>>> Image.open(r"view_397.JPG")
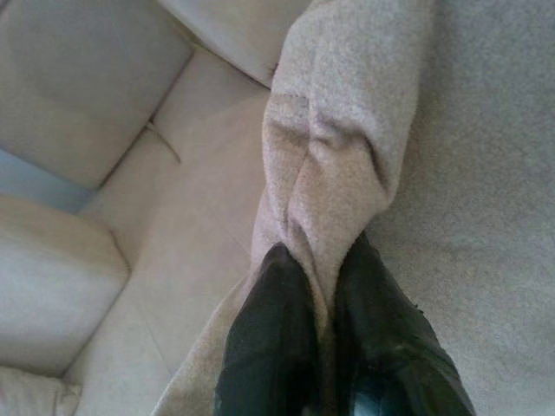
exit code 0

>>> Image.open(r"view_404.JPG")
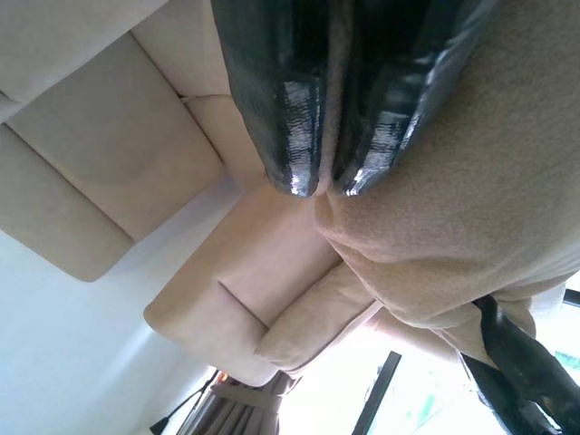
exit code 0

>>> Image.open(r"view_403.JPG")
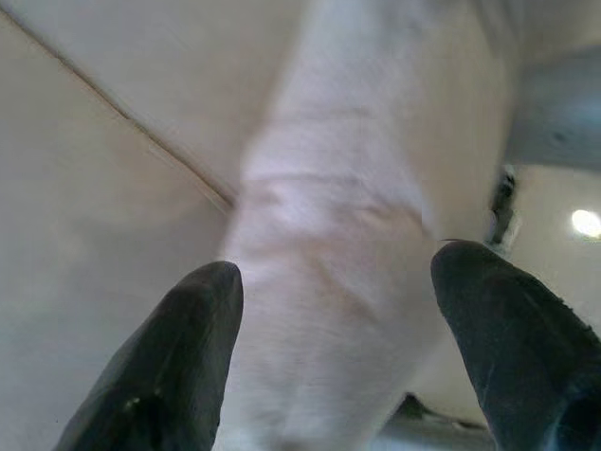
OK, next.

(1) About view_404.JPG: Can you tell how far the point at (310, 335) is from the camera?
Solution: 34.5 inches
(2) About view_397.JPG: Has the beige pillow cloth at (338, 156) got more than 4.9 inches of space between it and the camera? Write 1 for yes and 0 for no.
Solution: 0
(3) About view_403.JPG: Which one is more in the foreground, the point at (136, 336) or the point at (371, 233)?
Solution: the point at (136, 336)
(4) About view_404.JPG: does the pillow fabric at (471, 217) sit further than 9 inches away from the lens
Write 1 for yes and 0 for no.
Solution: 0
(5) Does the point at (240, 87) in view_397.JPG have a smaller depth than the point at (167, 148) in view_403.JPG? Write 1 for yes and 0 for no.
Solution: 0
